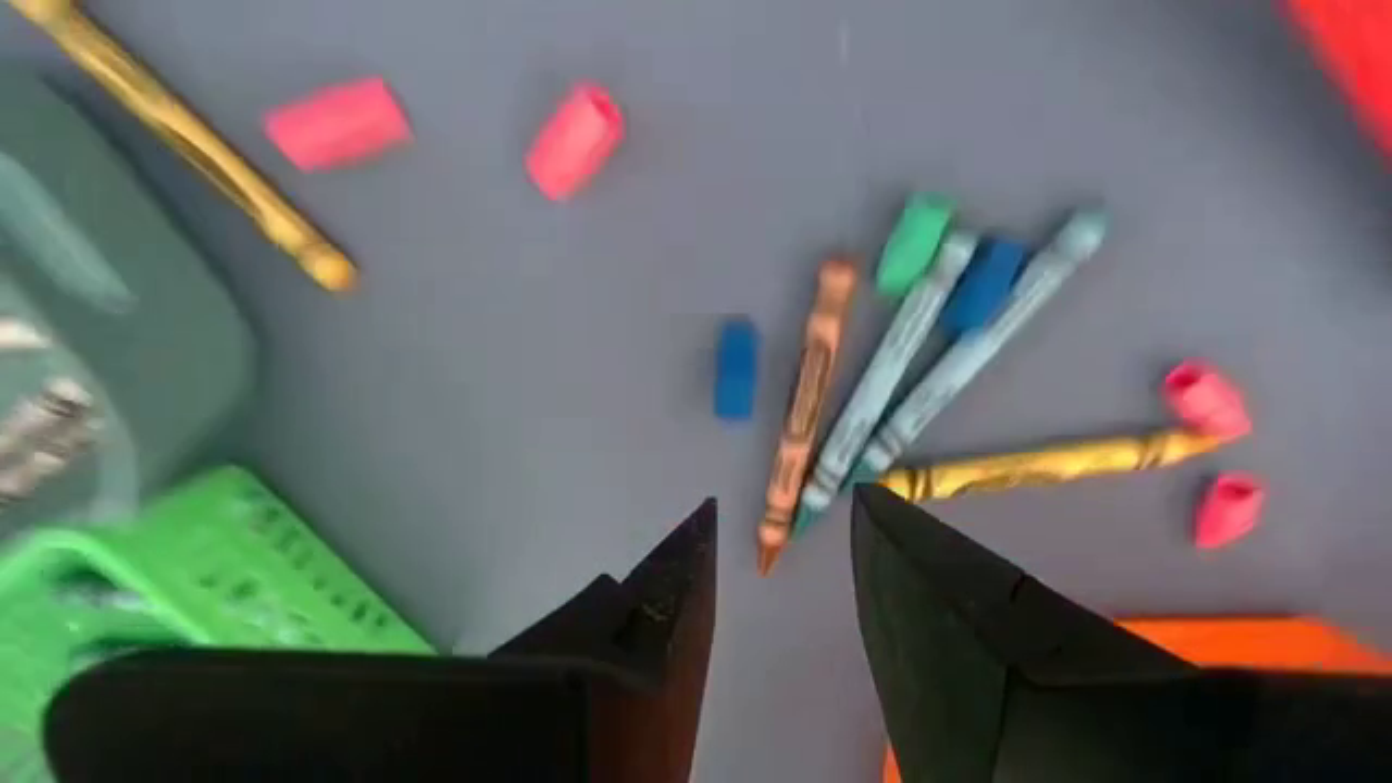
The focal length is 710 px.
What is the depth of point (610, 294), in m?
0.17
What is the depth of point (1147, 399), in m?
0.18
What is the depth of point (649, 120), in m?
0.16
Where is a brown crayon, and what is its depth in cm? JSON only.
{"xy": [838, 268], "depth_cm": 16.4}
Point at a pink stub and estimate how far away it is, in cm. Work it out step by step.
Position in the image: (340, 127)
Opposite edges: (280, 145), (397, 106)
Apparent size = √((397 − 280)² + (145 − 106)²) = 123 px
Actual size ≈ 2.6 cm
Depth = focal length × actual size ÷ apparent size = 710 × 2.6 ÷ 123 = 15.0 cm
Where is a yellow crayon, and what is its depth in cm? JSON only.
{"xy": [1060, 464], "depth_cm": 18.4}
